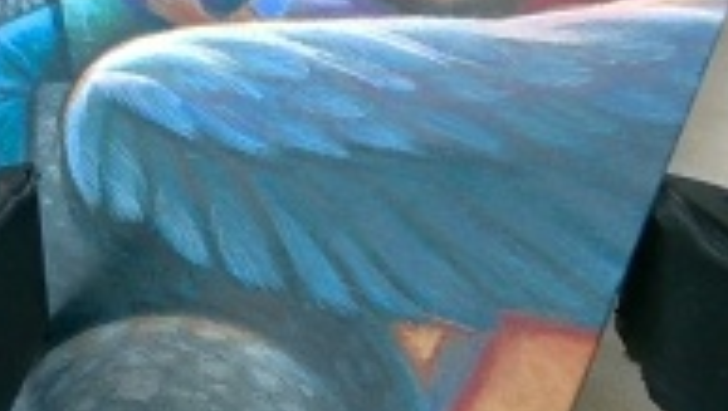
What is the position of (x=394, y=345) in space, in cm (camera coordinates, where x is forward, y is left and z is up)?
(8.6, -0.3, -1.4)

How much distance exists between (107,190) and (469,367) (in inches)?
1.88

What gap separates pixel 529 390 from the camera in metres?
0.083

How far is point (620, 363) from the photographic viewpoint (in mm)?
156

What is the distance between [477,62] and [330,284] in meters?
0.030

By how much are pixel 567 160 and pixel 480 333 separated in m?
0.021

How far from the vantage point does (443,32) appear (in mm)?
97

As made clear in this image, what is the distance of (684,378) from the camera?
0.285ft

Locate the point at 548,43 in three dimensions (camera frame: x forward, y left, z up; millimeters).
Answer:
(94, -20, 18)

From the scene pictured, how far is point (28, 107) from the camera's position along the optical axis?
0.111 metres

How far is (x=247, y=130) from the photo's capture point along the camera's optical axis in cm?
9.7

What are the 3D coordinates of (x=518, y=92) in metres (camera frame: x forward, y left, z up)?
(0.093, -0.017, 0.013)

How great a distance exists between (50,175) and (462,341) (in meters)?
0.056

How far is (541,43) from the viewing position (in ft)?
0.310

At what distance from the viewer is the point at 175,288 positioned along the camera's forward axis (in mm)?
92

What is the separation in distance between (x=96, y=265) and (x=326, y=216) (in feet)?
0.093

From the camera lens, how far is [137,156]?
0.326 feet

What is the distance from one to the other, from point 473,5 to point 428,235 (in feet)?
0.094
